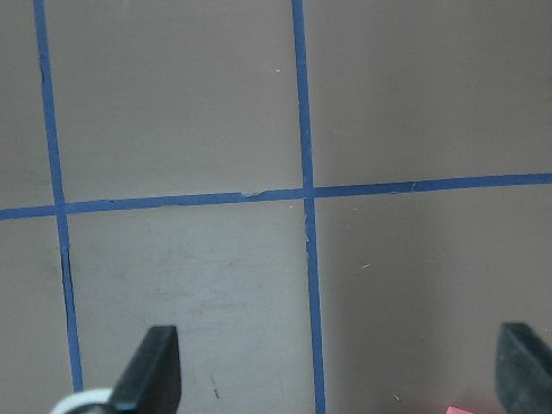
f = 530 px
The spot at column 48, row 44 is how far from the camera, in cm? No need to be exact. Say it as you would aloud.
fifty centimetres
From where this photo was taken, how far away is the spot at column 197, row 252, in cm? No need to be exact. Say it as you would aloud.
fifty-one centimetres
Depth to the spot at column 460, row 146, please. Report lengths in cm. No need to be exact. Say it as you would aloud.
forty-eight centimetres
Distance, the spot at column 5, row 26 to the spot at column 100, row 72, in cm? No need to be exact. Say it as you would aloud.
ten centimetres
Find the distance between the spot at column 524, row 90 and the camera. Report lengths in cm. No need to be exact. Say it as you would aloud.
forty-seven centimetres
